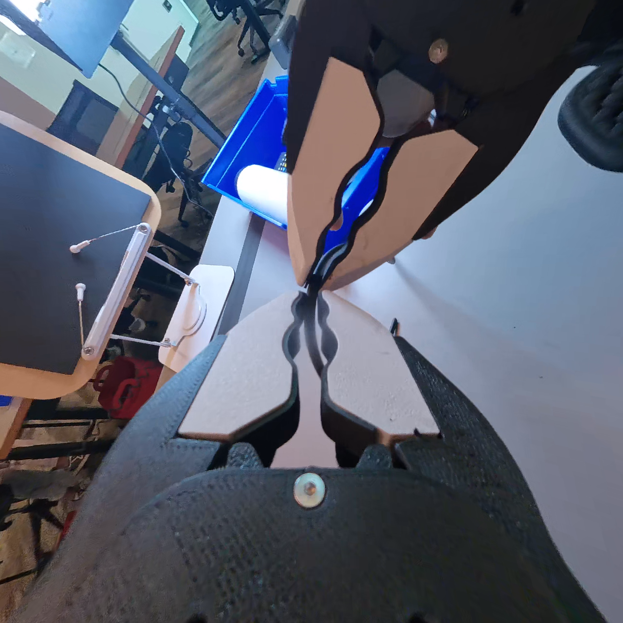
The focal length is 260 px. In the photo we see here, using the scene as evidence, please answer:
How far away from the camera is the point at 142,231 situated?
0.400 meters

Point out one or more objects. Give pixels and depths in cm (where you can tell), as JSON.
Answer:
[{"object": "thin black cable tie", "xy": [311, 337]}, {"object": "blue bin", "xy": [249, 145], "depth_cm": 49.1}, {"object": "grey table", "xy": [505, 303], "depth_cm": 24.5}, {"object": "white stand", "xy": [199, 303], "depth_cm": 53.1}, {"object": "white roll", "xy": [261, 195], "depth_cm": 41.2}, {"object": "black-topped desk", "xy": [50, 252], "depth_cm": 35.4}]

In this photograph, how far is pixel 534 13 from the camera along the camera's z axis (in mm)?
80

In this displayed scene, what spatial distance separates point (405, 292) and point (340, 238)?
0.111m

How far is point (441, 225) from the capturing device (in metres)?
0.304

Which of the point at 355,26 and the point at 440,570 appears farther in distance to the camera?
the point at 355,26

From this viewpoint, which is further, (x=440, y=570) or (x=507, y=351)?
(x=507, y=351)

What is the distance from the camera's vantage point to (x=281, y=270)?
0.437 meters

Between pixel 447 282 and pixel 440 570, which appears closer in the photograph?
pixel 440 570

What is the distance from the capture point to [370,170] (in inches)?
12.83

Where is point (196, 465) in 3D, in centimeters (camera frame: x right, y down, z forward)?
(-2.5, 3.4, 5.7)

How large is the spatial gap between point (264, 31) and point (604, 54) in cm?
345.9

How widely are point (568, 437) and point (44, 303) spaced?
580mm

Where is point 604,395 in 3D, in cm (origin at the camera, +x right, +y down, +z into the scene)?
(21.6, 6.2, 19.3)

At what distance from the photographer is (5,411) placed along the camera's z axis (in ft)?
3.972

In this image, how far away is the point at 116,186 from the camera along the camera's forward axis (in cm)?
39.4

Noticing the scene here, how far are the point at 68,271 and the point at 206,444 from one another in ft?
1.450

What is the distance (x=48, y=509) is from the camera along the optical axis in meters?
1.930
